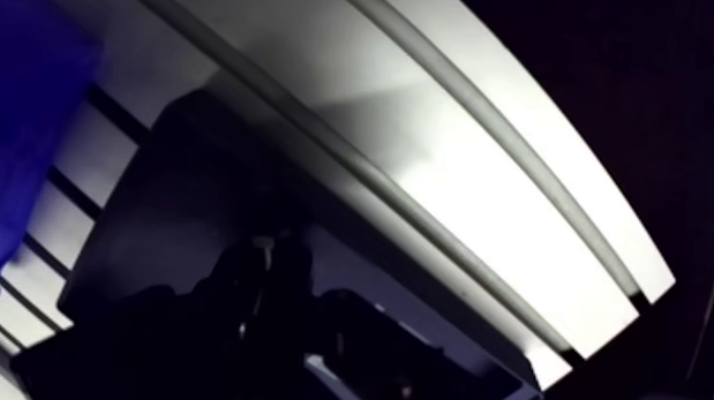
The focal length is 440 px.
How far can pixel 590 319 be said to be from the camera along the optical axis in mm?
207

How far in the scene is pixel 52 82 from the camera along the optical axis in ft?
0.408

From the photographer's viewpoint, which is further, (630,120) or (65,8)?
(630,120)

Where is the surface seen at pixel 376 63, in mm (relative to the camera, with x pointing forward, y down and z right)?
(158, -50, 7)

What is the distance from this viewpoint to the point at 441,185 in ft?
0.583

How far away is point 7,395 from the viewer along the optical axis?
0.237 metres

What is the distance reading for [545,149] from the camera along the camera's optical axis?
17.1cm

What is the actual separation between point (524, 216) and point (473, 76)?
65mm

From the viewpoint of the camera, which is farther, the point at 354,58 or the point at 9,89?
the point at 354,58

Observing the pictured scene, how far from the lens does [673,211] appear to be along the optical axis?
1.196 meters

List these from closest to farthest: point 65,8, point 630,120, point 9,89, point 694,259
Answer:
1. point 9,89
2. point 65,8
3. point 630,120
4. point 694,259

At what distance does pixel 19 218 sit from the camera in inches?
6.77

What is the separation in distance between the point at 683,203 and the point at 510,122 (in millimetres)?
1452

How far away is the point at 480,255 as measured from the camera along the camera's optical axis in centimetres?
19.1

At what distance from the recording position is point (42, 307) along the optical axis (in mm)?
212

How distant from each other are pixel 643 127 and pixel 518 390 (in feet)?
3.943

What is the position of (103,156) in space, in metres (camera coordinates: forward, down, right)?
(0.174, -0.020, -0.113)

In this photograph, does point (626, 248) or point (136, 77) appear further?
point (626, 248)

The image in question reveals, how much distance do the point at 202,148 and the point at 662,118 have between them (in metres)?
1.343

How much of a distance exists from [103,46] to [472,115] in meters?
0.154

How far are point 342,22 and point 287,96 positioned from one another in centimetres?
3.7

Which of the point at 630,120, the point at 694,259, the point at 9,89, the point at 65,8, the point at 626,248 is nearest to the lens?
the point at 9,89

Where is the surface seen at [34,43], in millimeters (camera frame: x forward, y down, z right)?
(112, -53, -107)
